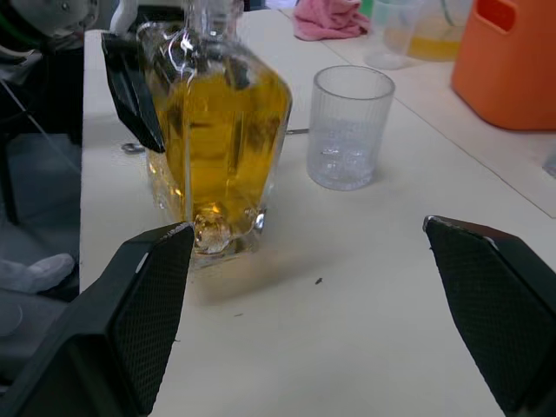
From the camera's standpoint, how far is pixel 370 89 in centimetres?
31.0

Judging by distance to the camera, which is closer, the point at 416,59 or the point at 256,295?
the point at 256,295

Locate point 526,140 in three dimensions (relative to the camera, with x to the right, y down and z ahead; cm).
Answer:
(29.5, -7.6, 39.6)

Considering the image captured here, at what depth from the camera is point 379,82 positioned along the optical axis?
302 millimetres

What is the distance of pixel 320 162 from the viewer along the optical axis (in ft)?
1.025

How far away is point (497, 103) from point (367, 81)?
0.644 ft

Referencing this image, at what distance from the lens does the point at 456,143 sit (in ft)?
1.273

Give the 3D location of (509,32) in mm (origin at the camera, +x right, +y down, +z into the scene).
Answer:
(248, -184, 357)

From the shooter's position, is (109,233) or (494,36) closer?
(109,233)

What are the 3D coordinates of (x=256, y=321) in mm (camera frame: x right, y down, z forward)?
(-14, 78, 224)

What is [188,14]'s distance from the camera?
156 millimetres

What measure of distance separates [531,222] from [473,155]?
102 mm

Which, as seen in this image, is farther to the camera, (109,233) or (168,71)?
(109,233)

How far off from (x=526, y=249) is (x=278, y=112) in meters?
0.122

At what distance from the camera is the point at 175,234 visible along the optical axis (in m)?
0.087

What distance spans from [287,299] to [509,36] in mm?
364

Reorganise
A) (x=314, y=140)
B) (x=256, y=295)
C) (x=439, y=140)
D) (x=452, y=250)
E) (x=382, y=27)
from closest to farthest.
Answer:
(x=452, y=250) → (x=256, y=295) → (x=314, y=140) → (x=439, y=140) → (x=382, y=27)

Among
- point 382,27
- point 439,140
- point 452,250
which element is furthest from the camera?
point 382,27

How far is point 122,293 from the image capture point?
61mm

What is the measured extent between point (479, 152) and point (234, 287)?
31.2cm

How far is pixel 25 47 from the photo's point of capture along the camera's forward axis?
273mm

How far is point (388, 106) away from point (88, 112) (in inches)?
13.75

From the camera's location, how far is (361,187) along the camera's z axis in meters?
0.328
